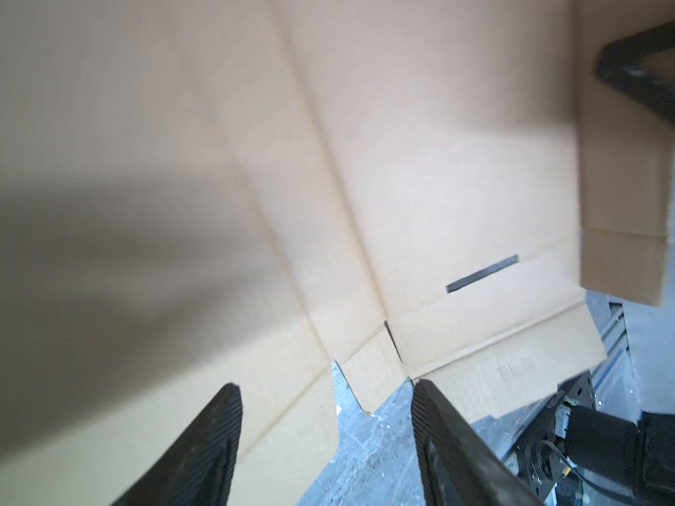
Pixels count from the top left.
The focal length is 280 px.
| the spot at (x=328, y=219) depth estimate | 6.6 inches. |
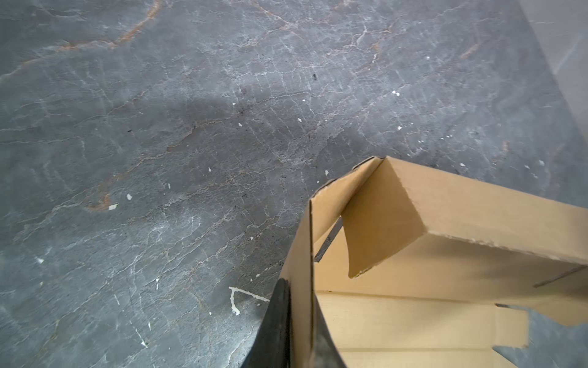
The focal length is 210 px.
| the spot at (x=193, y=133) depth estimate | 8.5 inches. |
